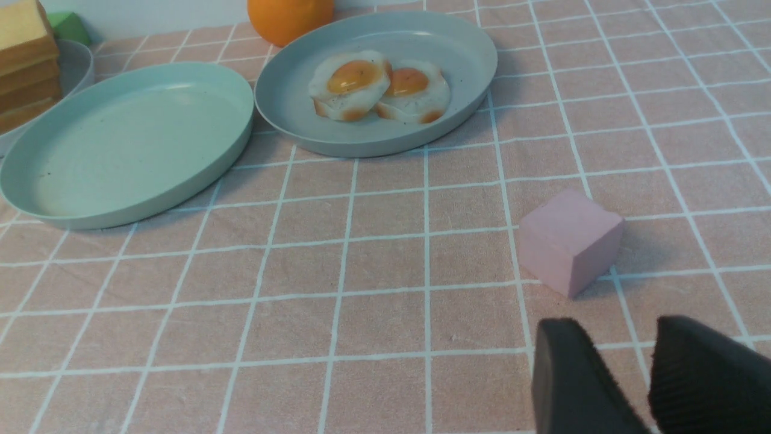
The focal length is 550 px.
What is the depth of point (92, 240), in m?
0.356
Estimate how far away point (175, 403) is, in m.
0.263
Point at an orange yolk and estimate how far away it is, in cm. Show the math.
Position in the image: (357, 74)
Opposite edges: (327, 84), (378, 67)
Size in the image = √((378 − 327)² + (84 − 67)²) = 54 px
True size ≈ 4.2 cm
Distance = focal length × true size ÷ size in the image = 550 × 4.2 ÷ 54 = 42.8 cm
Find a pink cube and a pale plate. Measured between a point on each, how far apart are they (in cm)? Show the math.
Pink cube: pixel (568, 234), depth ≈ 25.6 cm
Pale plate: pixel (432, 37), depth ≈ 47.0 cm
Gap in the image plane ≈ 17.3 cm
Depth gap = 47.0 − 25.6 = 21.4 cm
Distance = √(gap in the image plane² + depth gap²) = √(17.3² + 21.4²) = 27.5 cm
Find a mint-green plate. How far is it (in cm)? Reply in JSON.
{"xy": [137, 140], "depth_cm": 42.9}
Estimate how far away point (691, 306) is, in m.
0.260
